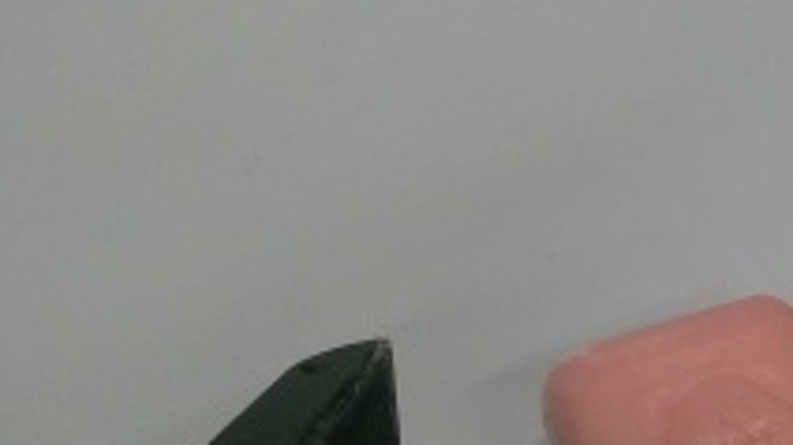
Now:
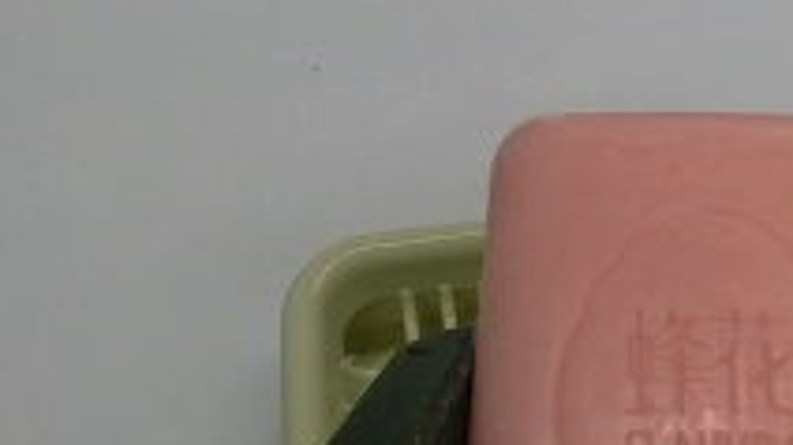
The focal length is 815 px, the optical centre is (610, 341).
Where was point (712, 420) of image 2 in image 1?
moved
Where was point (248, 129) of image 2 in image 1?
out of view
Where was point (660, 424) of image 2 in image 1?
moved
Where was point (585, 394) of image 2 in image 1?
moved
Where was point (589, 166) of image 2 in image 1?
moved
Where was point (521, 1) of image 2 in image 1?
out of view
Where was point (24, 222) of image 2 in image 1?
out of view
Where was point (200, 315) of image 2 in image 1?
out of view
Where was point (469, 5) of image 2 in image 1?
out of view
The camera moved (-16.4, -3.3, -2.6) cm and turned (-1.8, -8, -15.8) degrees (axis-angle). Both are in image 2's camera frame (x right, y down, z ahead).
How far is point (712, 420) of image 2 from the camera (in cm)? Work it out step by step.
Same point in image 1: it moved, so can't triangulate
Estimated depth ≈ 7.3 cm
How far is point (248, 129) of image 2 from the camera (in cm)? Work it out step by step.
Same point in image 1: out of view, so can't triangulate
Estimated depth ≈ 23.1 cm
